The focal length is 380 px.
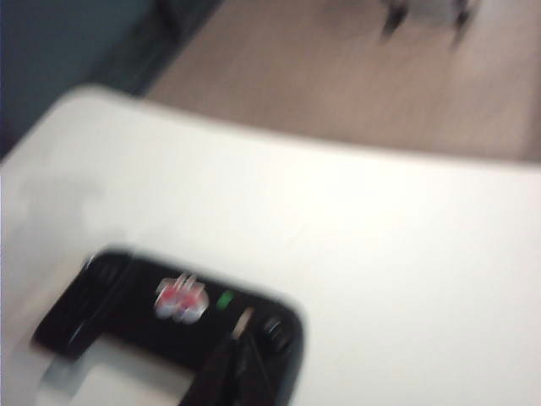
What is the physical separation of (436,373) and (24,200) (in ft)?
1.587

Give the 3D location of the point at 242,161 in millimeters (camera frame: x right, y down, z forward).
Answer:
(-38, -45, 439)

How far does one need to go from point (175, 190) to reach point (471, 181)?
0.307 m

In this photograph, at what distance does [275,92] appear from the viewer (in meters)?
1.614

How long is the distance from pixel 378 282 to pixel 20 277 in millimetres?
367

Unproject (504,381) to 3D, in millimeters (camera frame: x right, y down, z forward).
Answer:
(163, 128, 274)

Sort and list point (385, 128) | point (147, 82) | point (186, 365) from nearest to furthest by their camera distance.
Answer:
point (186, 365), point (385, 128), point (147, 82)

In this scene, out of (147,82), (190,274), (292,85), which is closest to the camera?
(190,274)

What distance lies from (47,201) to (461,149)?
1.206 meters

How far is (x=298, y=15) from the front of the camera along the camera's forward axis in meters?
1.888

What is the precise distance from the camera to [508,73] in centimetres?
139.9

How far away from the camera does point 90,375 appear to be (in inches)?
13.16

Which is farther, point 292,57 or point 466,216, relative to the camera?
point 292,57

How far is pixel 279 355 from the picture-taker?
269 millimetres

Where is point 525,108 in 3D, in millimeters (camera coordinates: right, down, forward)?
(842, -313, 1300)

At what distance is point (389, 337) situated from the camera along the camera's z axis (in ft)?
1.004

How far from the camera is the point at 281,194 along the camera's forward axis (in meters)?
0.403

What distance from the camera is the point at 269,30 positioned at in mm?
1874

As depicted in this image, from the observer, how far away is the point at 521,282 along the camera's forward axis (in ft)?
1.014

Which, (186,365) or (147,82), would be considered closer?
(186,365)

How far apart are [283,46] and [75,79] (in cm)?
90.5

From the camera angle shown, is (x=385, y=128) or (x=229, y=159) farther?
(x=385, y=128)

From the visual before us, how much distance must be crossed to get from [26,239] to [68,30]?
4.539 ft
